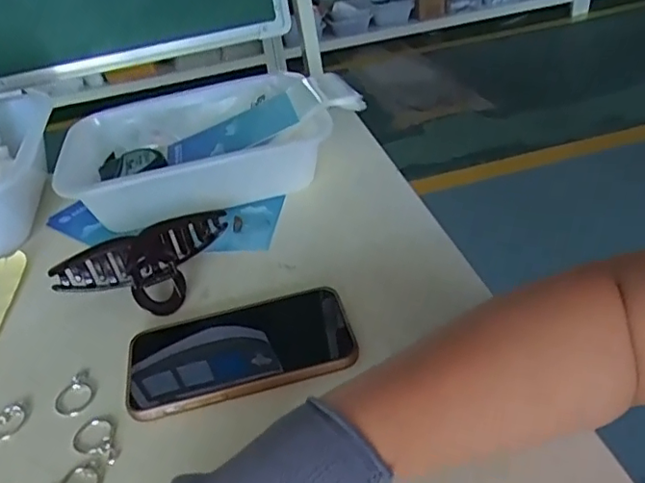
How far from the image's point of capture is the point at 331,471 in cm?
20.2

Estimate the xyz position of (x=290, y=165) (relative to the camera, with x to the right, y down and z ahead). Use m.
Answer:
(-0.029, -0.069, 0.516)

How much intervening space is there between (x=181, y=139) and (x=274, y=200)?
0.458ft

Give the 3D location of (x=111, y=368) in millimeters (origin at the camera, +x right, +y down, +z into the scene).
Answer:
(-144, 87, 389)

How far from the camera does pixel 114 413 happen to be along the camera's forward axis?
0.357m

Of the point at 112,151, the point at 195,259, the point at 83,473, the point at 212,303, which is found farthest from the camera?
the point at 112,151

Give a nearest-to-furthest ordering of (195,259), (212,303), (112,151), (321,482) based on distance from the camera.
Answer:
(321,482) < (212,303) < (195,259) < (112,151)

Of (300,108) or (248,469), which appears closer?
(248,469)

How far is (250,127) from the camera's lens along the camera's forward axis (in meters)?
0.566

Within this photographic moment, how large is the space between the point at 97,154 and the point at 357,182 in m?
0.283

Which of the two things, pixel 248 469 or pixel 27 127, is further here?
pixel 27 127

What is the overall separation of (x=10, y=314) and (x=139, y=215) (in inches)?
5.34

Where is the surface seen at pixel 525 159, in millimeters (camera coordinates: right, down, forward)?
(902, -366, 2534)

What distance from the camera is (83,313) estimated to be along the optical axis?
43.7 cm

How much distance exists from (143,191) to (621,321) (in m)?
0.382

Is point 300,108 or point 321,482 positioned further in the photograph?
point 300,108

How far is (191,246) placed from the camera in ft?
1.596

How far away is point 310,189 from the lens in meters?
0.549

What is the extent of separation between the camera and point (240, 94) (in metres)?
0.652

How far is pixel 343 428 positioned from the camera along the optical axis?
0.210 m

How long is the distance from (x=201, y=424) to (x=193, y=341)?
0.226ft

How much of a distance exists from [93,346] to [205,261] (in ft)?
0.371

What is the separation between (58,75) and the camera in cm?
92.4
